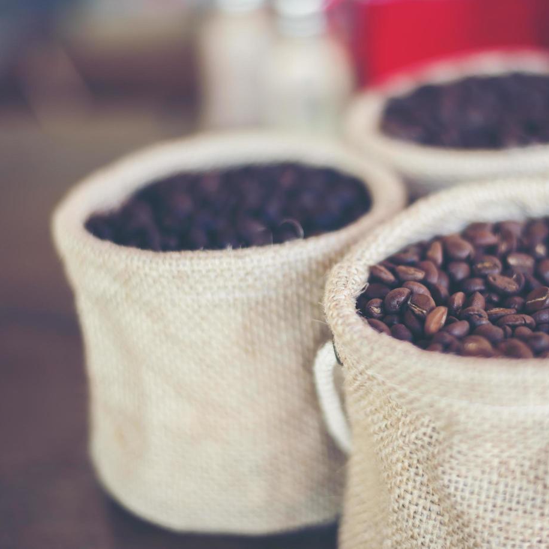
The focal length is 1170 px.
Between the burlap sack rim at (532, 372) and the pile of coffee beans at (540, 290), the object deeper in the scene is the pile of coffee beans.
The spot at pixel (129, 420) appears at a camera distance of 46.6 centimeters.
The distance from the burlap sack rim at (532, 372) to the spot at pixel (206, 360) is 14.3 centimeters.
